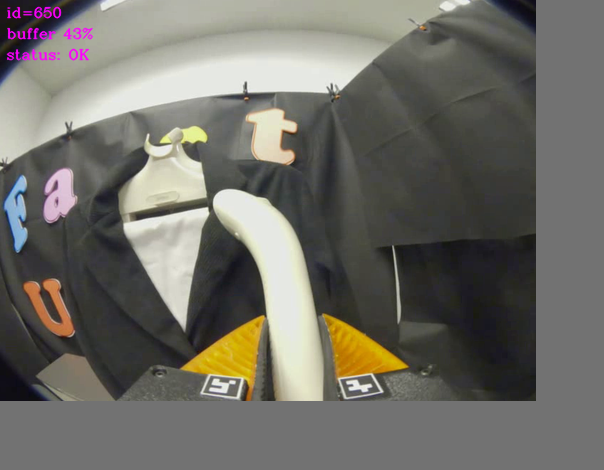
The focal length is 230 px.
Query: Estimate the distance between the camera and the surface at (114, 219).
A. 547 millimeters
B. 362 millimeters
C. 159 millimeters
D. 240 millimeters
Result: D. 240 millimeters
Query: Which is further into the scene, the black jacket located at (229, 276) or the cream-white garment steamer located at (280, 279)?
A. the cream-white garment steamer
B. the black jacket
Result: B. the black jacket
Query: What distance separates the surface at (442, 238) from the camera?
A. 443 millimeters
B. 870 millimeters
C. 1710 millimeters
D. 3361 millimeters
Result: A. 443 millimeters
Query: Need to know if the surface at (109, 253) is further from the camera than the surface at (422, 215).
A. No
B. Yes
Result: A. No
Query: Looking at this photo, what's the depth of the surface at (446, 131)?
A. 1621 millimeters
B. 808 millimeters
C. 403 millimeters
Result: C. 403 millimeters
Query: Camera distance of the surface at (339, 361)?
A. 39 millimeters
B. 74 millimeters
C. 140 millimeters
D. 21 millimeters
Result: B. 74 millimeters
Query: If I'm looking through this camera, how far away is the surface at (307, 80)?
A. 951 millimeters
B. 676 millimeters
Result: A. 951 millimeters
